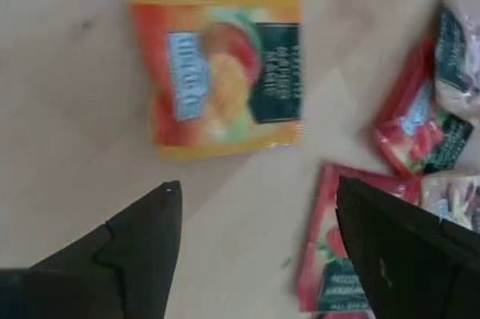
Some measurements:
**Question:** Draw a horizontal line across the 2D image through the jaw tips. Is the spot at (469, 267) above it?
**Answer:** Nope

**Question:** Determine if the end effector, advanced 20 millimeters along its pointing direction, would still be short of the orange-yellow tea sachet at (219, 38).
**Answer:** Yep

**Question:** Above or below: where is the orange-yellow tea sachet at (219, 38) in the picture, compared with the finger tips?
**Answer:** Above

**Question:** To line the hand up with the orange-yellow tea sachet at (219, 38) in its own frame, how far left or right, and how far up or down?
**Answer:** Left 12 millimeters, up 41 millimeters

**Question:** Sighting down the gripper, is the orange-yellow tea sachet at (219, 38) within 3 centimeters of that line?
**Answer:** Nope

